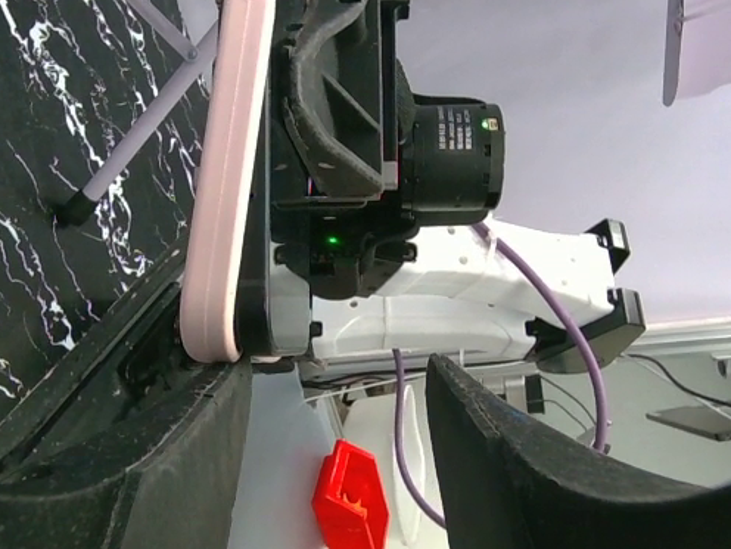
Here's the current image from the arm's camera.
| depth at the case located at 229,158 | 124 mm. |
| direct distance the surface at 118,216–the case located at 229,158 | 417 mm. |
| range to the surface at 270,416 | 749 mm. |
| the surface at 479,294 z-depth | 425 mm. |
